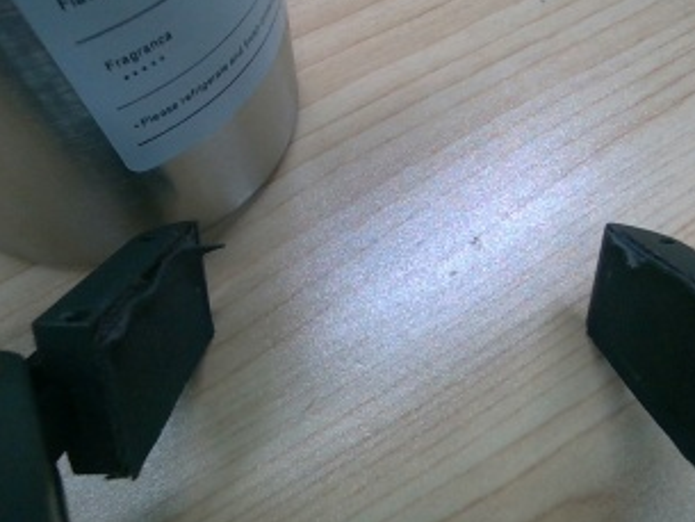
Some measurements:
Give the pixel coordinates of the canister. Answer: column 69, row 112
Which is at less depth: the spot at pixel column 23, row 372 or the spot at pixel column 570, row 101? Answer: spot at pixel column 23, row 372
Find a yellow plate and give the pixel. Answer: Not in this picture.
